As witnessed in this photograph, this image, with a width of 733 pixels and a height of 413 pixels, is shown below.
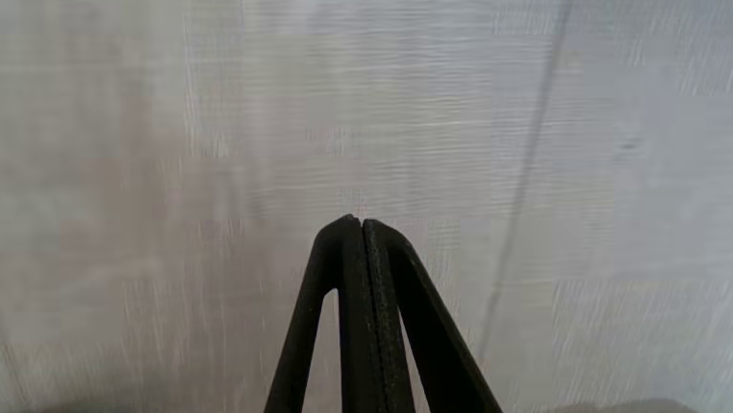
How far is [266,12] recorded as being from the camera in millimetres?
193

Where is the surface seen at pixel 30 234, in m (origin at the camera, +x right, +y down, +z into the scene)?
(-0.113, 0.009, 0.199)

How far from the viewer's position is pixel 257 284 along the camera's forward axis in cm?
24.0

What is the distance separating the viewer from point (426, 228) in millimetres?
254

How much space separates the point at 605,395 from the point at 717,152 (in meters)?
0.144

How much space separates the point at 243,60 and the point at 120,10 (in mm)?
39

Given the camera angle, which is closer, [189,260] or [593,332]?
[189,260]

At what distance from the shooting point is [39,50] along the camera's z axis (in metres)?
0.175

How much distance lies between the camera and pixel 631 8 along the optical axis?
0.232 metres

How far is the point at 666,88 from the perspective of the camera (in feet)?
0.827

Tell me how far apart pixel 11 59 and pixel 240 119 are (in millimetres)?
70

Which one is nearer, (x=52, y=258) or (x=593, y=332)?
(x=52, y=258)

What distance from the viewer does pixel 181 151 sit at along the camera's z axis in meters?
0.204

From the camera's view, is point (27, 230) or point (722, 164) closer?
point (27, 230)

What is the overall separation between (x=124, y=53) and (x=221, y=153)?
4.4 centimetres

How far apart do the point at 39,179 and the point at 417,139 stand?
13.0 cm

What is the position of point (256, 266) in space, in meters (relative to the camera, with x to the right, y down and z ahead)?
(-0.043, 0.023, 0.236)

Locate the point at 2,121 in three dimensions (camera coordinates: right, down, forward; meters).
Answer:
(-0.110, -0.026, 0.180)

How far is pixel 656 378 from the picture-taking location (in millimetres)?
348

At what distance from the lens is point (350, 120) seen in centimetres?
21.9

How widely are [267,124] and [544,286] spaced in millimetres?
153
